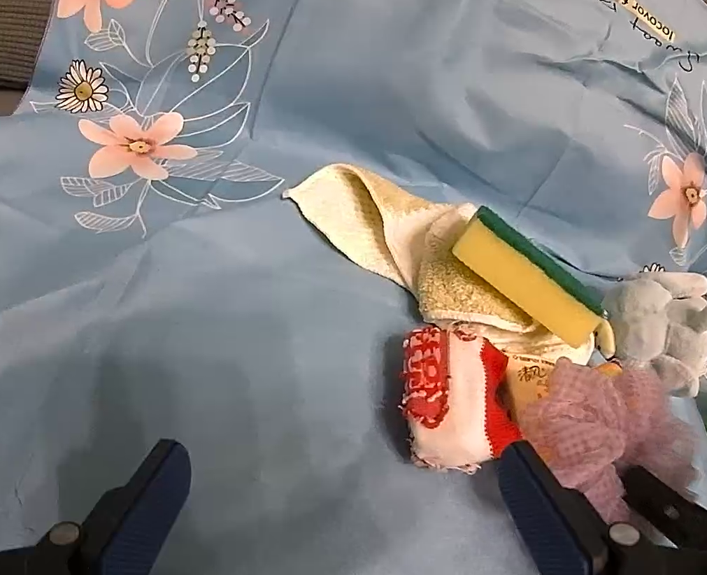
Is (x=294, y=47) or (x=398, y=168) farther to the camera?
(x=398, y=168)

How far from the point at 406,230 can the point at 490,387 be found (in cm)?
13.8

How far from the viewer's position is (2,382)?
145mm

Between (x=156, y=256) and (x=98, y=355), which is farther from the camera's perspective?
(x=156, y=256)

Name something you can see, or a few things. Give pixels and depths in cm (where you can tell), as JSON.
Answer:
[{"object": "pale blue plush toy", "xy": [663, 320], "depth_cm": 25.7}, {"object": "cream towel", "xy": [390, 229], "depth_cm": 29.0}, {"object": "purple mesh pouf", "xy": [607, 425]}, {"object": "blue floral sheet", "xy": [68, 306], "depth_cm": 18.1}]

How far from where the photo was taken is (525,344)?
0.254 m

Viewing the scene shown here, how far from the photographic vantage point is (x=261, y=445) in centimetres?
17.5

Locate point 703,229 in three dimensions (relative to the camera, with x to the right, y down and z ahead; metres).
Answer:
(0.366, -0.072, 0.337)

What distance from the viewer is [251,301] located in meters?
0.230

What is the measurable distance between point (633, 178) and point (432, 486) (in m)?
0.343

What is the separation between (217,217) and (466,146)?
22.2cm

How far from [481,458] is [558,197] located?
0.952 ft

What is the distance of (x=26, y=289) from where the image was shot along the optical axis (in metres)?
0.183

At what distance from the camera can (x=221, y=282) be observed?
23.2cm

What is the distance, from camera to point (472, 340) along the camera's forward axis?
208mm

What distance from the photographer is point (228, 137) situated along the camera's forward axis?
36.5cm

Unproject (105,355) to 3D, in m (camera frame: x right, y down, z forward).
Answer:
(-0.118, 0.030, 0.177)

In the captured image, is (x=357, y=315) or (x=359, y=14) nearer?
(x=357, y=315)
